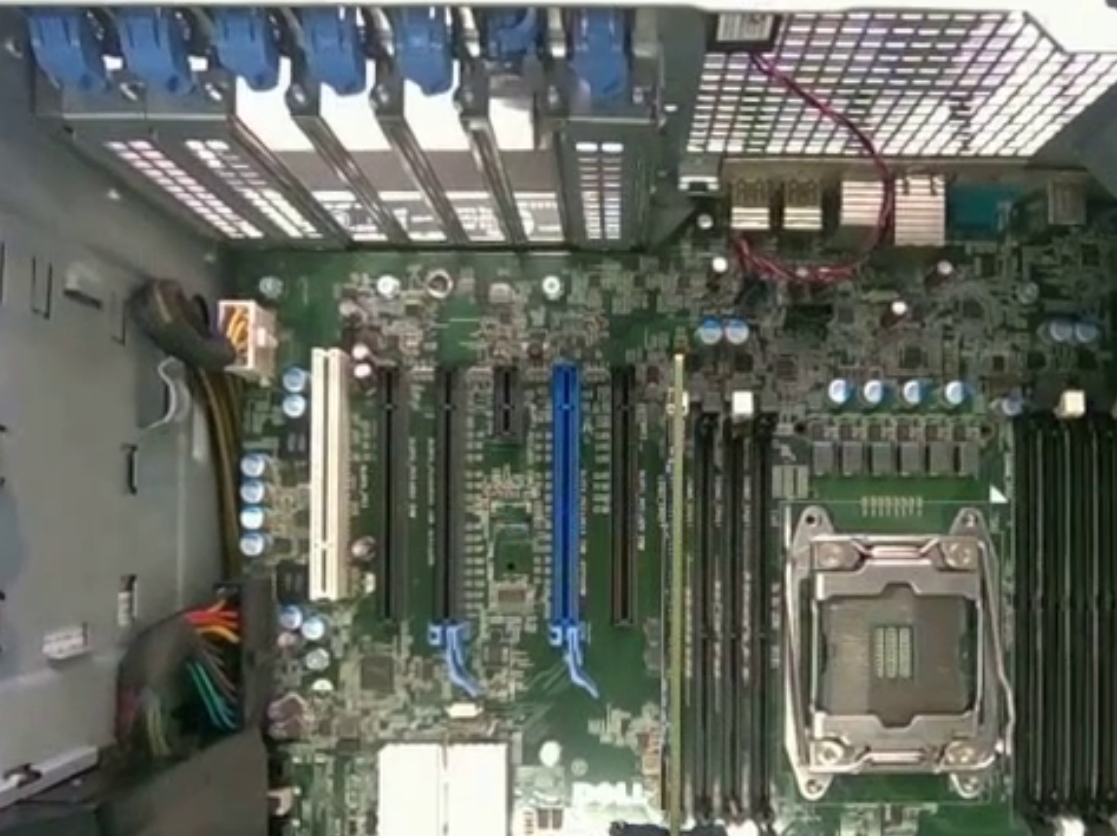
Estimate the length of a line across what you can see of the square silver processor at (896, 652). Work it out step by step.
Real size ≈ 8.2 cm
Edge pixels: (895, 538), (898, 772)
Apparent size = √((898 − 895)² + (772 − 538)²) = 234 px
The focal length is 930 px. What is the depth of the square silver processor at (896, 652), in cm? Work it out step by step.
Depth = focal length × real size / apparent size = 930 × 8.2 / 234 = 32.6 cm
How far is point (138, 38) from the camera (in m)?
0.21
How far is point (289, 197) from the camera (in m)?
0.28
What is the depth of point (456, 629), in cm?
31.7
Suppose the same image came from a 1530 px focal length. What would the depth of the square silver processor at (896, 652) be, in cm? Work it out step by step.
Depth = focal length × real size / apparent size = 1530 × 8.2 / 234 = 53.6 cm
